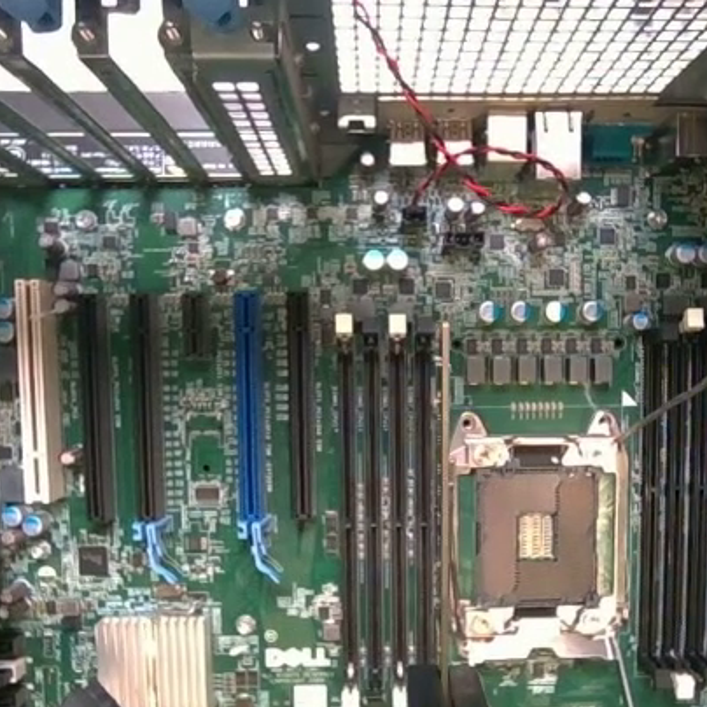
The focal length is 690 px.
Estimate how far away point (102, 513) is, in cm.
27.4
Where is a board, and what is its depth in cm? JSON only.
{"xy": [167, 244], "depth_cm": 27.5}
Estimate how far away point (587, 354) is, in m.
0.28
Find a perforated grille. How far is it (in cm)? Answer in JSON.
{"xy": [457, 48], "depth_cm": 20.3}
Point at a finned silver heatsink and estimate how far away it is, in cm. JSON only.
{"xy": [154, 657], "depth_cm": 27.9}
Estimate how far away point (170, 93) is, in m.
0.19
